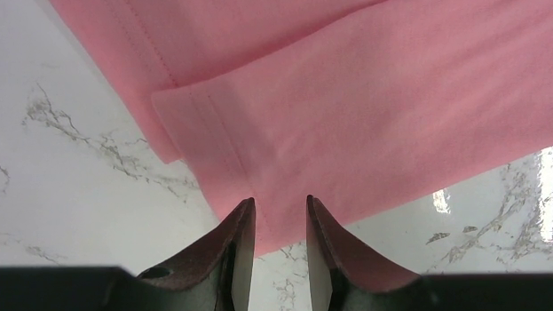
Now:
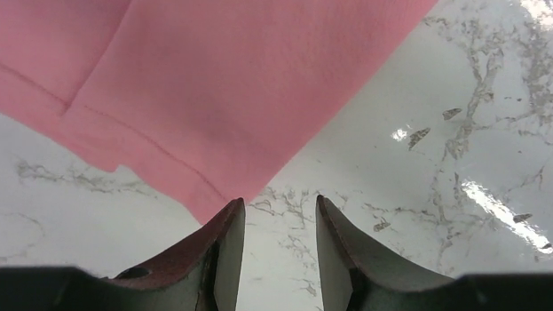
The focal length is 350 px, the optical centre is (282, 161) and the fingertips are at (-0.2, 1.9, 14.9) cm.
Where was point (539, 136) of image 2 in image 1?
[505, 265]
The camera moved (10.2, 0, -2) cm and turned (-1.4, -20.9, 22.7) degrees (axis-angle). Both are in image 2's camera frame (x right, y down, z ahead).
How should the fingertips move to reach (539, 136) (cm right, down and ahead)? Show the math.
Match in image 1: (505, 265)
Lens distortion: small
With the camera's turn undone = (505, 265) rotated by (1.4, 20.9, -22.7) degrees = (786, 132)
Shift in x = 786 - 539 = 247 px
Pixels from centre = 786 - 282 = 504 px
Depth = (focal length * move right - pixels from centre * move ahead) / shift = (350 * 10.2 - 504 * (-2)) / 247 = (3570 - (-1008)) / 247 = 4578 / 247 = 18.5 cm
Right of the camera ~ 13.8 cm
Down from the camera ~ -1.3 cm
From the fingertips = (right, down, depth) - fingertips = (13.8, -1.3, 18.5) - (-0.2, 1.9, 14.9) = (14.0, -3.2, 3.6) cm
Between the fingers? no
